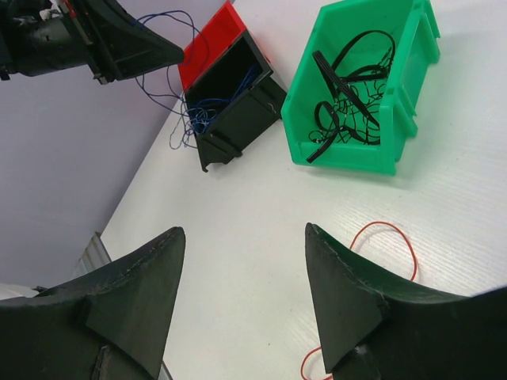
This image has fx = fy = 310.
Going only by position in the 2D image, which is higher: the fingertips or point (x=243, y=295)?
In the 2D image, the fingertips appear higher than point (x=243, y=295).

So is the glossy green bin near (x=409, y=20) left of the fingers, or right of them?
Right.

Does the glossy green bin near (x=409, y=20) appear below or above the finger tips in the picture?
In the picture, the glossy green bin near (x=409, y=20) is above the finger tips.

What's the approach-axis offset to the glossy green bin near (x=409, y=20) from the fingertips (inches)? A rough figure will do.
About 8 inches.

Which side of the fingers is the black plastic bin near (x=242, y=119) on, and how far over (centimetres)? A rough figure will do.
1 centimetre to the left.

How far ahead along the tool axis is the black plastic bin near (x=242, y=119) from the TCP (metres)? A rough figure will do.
About 0.27 metres.

